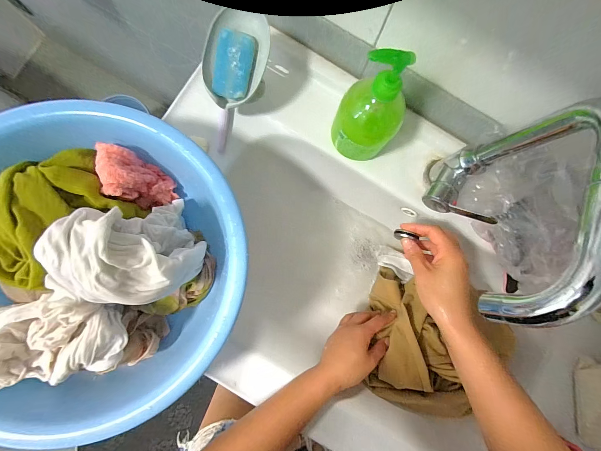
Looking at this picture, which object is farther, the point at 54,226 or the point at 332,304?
the point at 332,304

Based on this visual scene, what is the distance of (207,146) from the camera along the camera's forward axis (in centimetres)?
38.4

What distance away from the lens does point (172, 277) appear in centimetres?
26.4

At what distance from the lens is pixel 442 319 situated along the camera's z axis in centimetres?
31.1

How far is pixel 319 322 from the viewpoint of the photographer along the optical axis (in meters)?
0.473

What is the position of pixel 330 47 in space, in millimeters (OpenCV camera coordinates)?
(41, -249, 365)

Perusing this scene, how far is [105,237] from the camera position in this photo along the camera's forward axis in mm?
226

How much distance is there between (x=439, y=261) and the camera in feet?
1.076

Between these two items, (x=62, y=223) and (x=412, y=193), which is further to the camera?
(x=412, y=193)

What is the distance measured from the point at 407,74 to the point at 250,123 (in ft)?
0.749

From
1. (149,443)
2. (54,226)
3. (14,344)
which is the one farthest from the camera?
(149,443)

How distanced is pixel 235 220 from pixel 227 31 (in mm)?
233

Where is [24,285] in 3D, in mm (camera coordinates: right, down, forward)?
(-288, 62, 274)

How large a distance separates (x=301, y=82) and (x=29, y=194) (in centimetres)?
35.9

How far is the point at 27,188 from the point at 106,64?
3.638ft

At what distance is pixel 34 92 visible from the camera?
40.59 inches

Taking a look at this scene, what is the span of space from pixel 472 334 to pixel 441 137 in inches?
10.77

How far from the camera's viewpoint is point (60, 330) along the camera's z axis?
25.3 centimetres

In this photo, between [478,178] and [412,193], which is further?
[412,193]

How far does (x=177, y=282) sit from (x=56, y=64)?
131.4 cm

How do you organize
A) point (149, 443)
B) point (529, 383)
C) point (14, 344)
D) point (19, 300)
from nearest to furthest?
point (14, 344) → point (19, 300) → point (529, 383) → point (149, 443)

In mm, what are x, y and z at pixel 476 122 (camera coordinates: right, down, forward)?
(236, -138, 351)

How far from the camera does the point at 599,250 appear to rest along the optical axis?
15.7 cm
